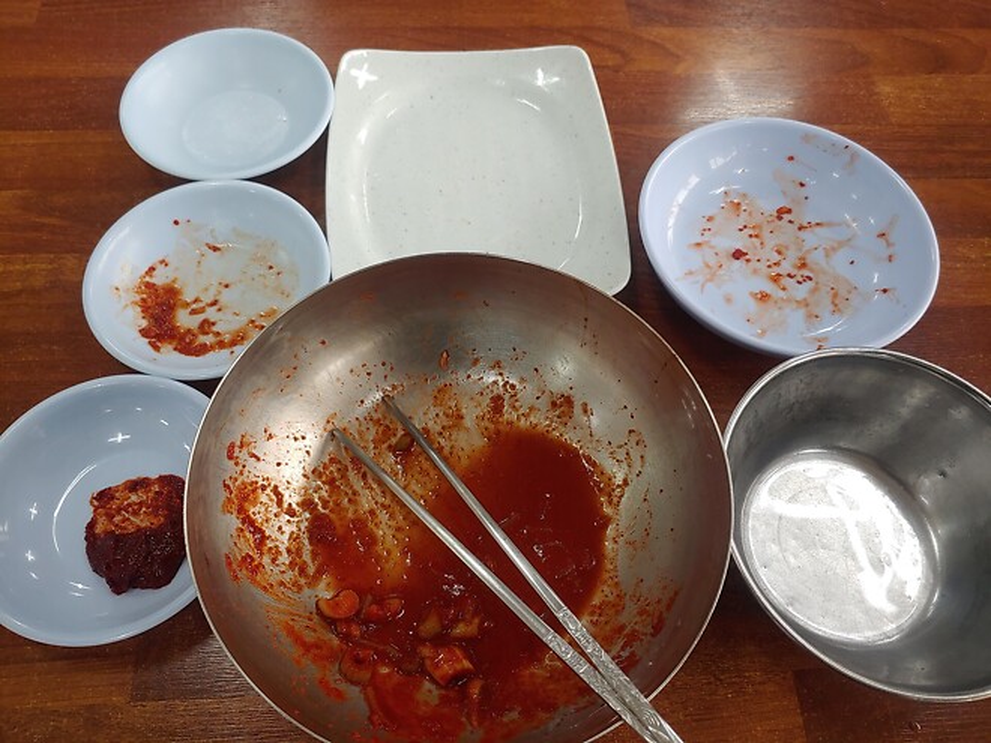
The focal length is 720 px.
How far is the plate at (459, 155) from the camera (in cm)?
42.8
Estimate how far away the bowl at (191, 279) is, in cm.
38.2
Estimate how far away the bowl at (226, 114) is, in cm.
43.5
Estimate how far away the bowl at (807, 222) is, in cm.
40.8
